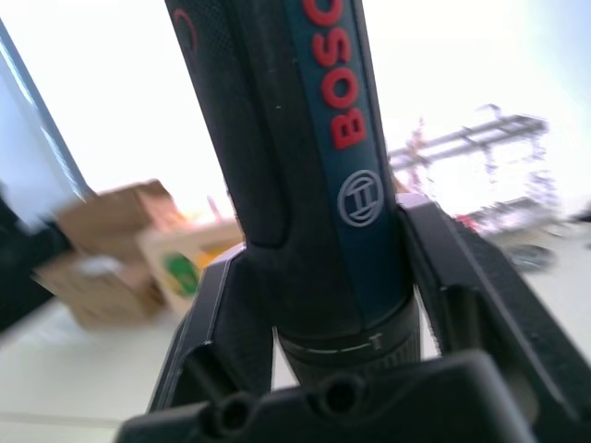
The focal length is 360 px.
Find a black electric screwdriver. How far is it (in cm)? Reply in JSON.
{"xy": [282, 73], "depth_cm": 5.7}
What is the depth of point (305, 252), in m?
0.069
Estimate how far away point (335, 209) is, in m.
0.066
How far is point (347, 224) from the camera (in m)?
0.068
